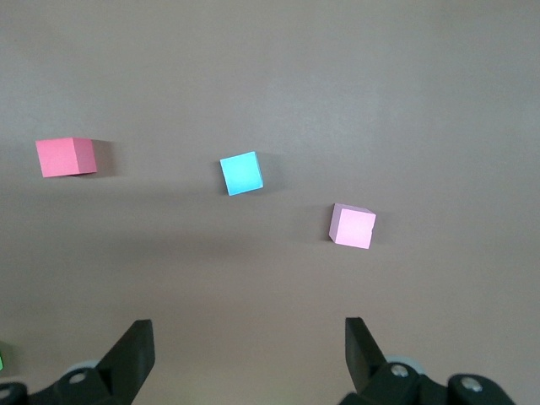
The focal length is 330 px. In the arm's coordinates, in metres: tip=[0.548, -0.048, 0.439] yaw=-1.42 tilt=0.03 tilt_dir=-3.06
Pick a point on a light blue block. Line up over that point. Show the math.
Light blue block: pixel (240, 169)
Going straight down, the gripper lands at: (264, 201)
Gap right in the image ≈ -0.036 m
Gap up in the image ≈ 0.062 m
Image right, in the arm's axes = (cos(yaw), sin(yaw)) = (cos(-1.42), sin(-1.42)) = (0.150, -0.989)
Image up, in the arm's axes = (-sin(yaw), cos(yaw)) = (0.989, 0.150)
Move = gap right · image right + gap up · image up = -0.036 · (0.150, -0.989) + 0.062 · (0.989, 0.150) = (0.056, 0.045) m
New position = tip + move = (0.548, -0.048) + (0.056, 0.045) = (0.604, -0.003) m
Length of the move = √(0.056² + 0.045²) = 0.072 m
Lined up to begin with (within 0.02 m)? 0.072 ≥ 0.02, so no
